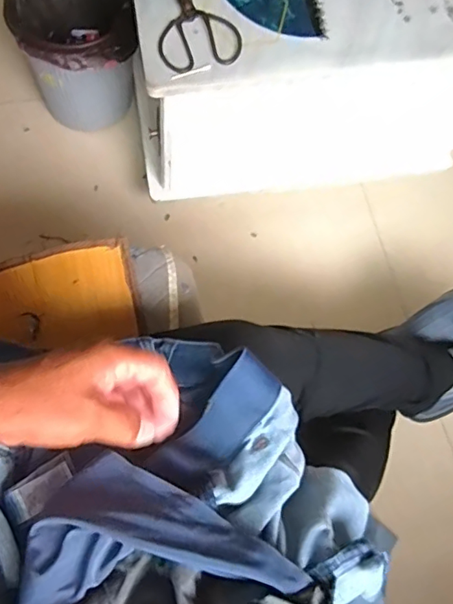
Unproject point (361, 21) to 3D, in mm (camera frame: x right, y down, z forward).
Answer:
(192, -409, 763)

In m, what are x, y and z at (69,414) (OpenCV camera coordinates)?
(-0.101, 0.071, 0.316)

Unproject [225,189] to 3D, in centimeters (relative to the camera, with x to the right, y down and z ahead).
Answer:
(-0.6, -22.4, 101.4)

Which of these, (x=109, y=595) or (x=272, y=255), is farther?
(x=272, y=255)

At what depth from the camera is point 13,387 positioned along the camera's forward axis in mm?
313

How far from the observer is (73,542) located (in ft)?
1.14

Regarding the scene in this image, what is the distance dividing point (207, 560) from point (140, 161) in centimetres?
87.8

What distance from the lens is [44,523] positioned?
355mm

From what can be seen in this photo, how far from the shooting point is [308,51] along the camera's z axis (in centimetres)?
73.9

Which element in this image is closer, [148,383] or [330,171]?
[148,383]

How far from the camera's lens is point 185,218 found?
1.07 metres

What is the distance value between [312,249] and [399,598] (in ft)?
2.54

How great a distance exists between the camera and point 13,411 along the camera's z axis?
0.31m

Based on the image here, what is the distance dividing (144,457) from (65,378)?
138 mm

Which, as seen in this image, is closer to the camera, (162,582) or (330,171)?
(162,582)

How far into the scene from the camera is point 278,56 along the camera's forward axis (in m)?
0.73

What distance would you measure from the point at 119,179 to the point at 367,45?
0.55 metres

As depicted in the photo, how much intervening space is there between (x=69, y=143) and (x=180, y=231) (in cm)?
32.2

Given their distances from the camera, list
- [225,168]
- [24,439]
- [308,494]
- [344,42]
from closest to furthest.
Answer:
[24,439] < [308,494] < [344,42] < [225,168]

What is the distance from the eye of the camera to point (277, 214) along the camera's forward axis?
1.07m

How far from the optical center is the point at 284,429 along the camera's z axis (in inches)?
16.41

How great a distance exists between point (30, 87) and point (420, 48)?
31.57 inches

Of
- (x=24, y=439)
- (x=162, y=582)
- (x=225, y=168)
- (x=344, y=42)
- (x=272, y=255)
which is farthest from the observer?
(x=272, y=255)
